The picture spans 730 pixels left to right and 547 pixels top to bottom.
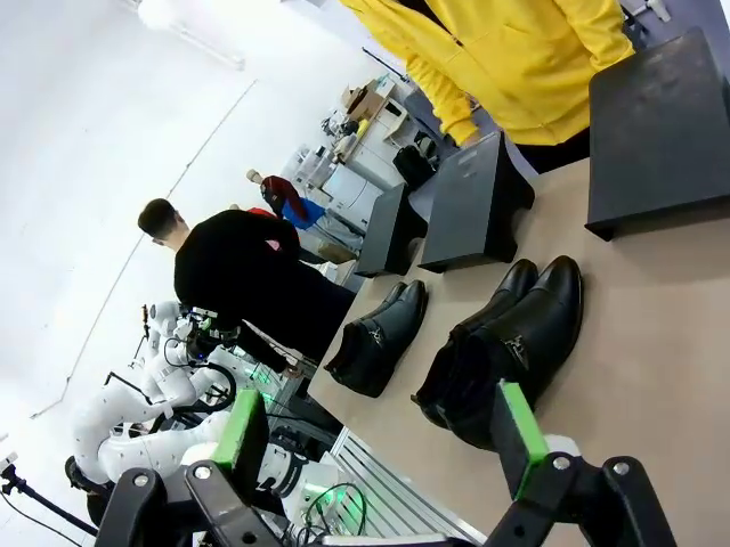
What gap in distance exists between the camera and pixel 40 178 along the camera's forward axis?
11.936 ft

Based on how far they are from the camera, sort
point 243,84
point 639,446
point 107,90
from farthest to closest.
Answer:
point 243,84 > point 107,90 > point 639,446

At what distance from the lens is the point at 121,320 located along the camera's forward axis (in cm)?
424.0

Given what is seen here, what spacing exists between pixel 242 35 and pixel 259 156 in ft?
5.11

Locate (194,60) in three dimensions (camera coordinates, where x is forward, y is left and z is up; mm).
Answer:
(4377, 2151, 2770)

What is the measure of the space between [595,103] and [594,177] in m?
0.12

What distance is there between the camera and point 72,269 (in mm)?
3913

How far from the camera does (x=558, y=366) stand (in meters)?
0.46

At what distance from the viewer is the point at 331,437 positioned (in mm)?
2139

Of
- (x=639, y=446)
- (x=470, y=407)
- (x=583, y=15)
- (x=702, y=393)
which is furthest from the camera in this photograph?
(x=583, y=15)

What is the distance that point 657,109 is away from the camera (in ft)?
1.23

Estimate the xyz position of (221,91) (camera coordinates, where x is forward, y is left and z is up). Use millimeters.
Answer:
(4601, 1803, 2378)

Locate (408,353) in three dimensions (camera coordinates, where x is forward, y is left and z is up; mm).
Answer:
(821, -87, -146)

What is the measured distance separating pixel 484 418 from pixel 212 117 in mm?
5109

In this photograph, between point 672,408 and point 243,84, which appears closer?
point 672,408

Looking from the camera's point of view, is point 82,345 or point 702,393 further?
point 82,345

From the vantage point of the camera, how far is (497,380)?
0.44m

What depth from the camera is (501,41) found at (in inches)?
25.12

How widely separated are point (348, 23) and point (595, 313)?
14.236ft

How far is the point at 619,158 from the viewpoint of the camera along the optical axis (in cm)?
42.7

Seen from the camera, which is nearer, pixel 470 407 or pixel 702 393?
pixel 702 393

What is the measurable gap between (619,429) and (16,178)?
5.51 metres

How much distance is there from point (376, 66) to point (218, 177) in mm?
2281
